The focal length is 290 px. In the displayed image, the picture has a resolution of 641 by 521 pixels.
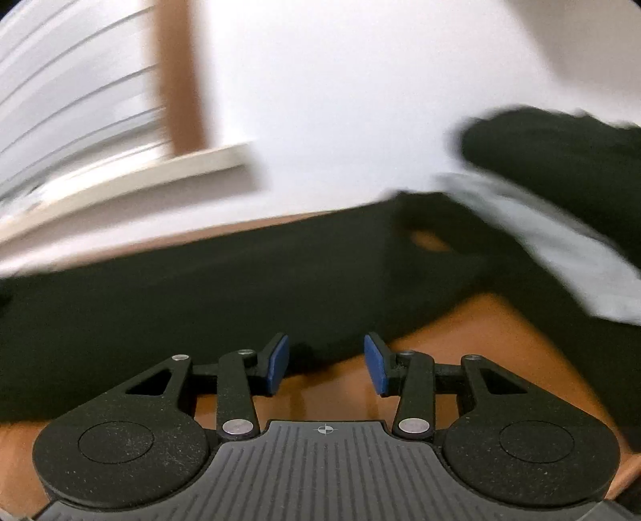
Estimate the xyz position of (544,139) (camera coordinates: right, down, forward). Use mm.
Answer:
(245, -142, 251)

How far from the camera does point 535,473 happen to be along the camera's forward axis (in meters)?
0.035

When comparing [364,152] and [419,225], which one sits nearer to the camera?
[419,225]

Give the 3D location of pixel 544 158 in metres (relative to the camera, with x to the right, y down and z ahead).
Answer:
(0.219, -0.108, 0.229)

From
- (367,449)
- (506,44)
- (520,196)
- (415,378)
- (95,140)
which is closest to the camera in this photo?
(367,449)

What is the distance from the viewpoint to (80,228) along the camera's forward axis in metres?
0.400

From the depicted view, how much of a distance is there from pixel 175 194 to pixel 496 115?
47.5 cm

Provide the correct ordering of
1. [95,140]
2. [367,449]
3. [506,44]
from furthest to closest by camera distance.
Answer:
[95,140] > [506,44] > [367,449]

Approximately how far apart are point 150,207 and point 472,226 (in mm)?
454

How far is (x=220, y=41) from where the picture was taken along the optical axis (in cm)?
30.3

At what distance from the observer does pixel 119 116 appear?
0.389 metres

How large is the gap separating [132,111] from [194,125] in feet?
0.600

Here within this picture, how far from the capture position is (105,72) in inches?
13.48

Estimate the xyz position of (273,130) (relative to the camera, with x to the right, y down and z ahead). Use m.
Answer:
(-0.073, -0.185, 0.376)

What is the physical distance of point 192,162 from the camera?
13.84 inches

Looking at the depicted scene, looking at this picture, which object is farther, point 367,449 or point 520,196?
point 520,196

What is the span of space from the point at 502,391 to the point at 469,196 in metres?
0.324

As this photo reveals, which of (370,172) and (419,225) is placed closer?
(419,225)

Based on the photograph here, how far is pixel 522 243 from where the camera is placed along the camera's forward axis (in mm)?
251

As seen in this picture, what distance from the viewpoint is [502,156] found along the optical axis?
282mm

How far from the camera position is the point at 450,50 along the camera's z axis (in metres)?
0.335

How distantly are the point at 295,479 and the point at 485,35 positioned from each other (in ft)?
1.817

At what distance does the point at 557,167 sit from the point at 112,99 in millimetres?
657
